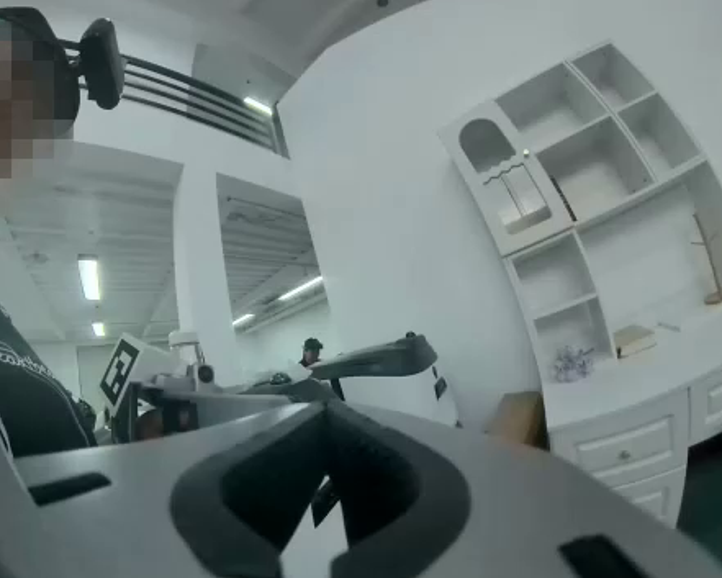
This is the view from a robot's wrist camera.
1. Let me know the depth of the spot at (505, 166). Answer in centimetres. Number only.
88.1
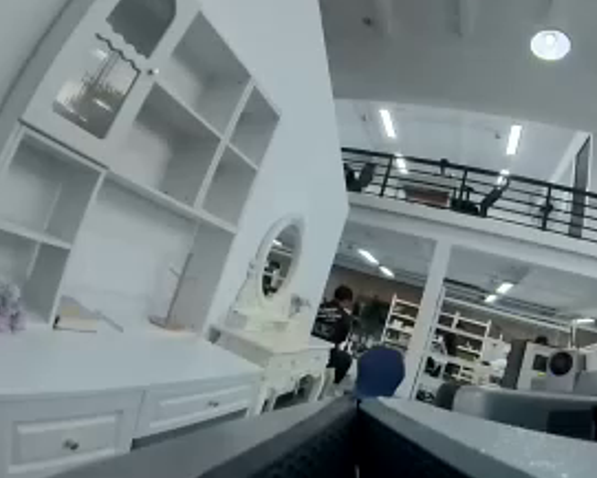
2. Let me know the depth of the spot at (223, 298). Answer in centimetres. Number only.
195.7
